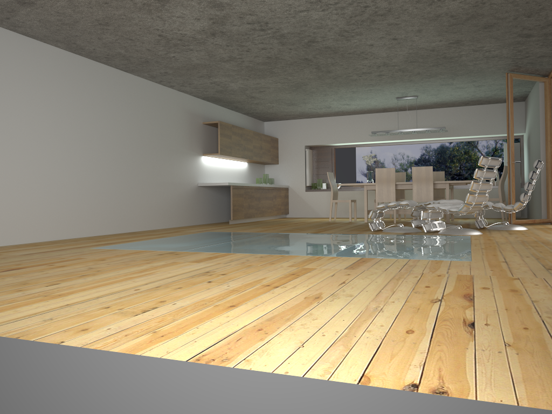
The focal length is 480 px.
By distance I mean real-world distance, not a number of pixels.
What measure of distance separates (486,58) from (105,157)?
18.5 ft

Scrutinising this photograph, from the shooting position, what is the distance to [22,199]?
18.3 feet

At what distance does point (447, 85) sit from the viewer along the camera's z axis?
851cm

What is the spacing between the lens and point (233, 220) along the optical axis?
30.6 ft

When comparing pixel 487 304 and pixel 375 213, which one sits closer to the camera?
pixel 487 304

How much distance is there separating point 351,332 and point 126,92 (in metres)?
6.45

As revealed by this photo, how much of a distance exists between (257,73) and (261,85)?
2.61ft

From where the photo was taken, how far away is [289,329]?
179 cm

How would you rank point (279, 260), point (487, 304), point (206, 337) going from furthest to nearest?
point (279, 260), point (487, 304), point (206, 337)

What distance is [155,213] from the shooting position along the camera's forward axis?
7.93 metres

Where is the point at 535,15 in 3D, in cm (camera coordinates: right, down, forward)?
(283, -193, 521)

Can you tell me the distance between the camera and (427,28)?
557 centimetres

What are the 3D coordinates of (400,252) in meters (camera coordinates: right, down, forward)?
(1.09, 0.53, 4.20)

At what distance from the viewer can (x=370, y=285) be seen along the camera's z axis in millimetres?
2646

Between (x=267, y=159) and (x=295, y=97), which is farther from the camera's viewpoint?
(x=267, y=159)

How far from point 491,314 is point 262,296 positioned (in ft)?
3.46

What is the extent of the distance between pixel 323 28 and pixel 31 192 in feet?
12.9

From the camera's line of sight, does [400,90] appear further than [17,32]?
Yes

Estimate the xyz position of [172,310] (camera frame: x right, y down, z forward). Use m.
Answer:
(-0.46, 0.52, 2.13)

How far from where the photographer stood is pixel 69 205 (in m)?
6.22

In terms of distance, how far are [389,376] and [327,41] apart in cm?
528

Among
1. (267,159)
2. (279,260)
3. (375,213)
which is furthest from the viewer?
(267,159)

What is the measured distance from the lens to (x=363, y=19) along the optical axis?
5255mm
